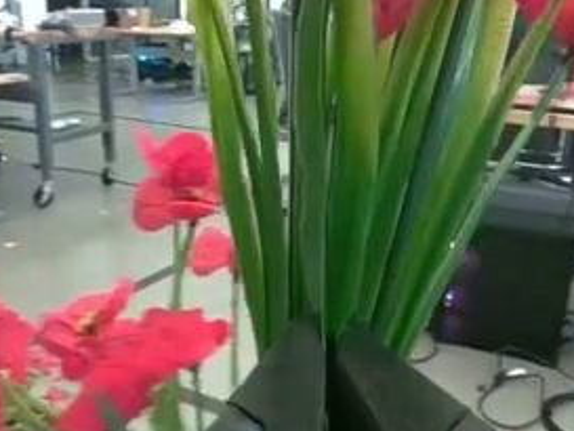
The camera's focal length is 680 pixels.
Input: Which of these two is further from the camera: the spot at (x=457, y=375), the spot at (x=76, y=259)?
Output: spot at (x=76, y=259)
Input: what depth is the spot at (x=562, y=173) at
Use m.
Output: 2.70
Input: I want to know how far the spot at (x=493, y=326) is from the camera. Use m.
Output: 2.51
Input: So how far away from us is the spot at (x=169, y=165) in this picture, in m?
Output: 0.20
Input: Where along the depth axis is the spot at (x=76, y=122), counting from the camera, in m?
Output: 4.28
